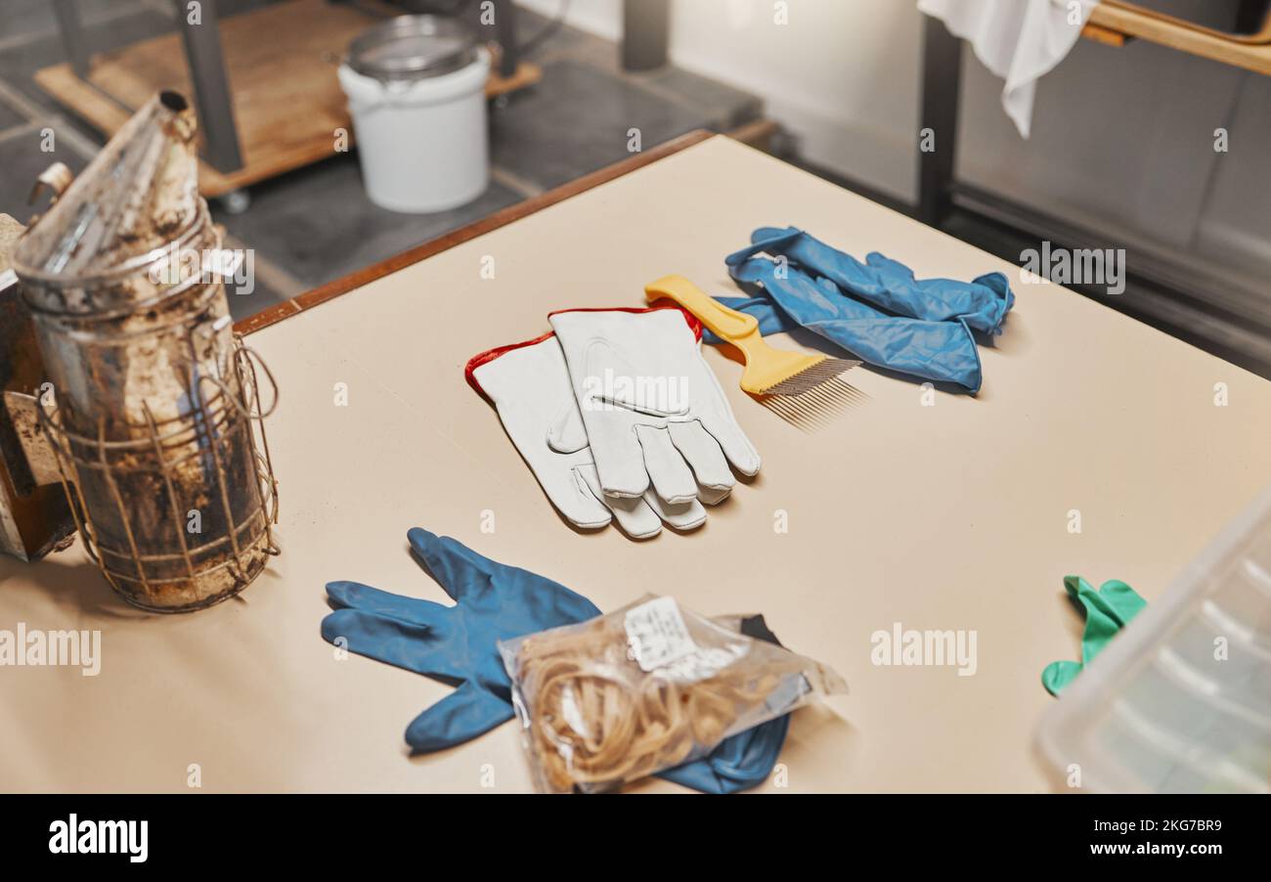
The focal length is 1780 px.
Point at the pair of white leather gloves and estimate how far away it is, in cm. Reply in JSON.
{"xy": [618, 418], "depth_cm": 111.6}
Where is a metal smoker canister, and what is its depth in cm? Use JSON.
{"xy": [148, 372], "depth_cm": 92.3}
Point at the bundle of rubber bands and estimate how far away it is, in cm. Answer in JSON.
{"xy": [644, 691], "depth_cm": 92.9}
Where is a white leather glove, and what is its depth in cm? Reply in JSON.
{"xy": [563, 440], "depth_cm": 111.3}
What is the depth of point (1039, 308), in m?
1.249
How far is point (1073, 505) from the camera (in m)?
1.087
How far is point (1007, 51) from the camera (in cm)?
167.4
